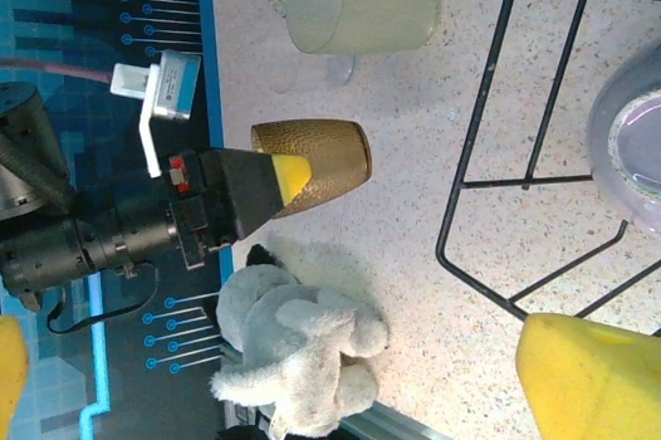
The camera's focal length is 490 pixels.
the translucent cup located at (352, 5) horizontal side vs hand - Right.
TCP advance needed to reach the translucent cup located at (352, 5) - 30.6 centimetres.
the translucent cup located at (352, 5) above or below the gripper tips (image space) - Above.
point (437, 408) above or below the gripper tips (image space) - Below.
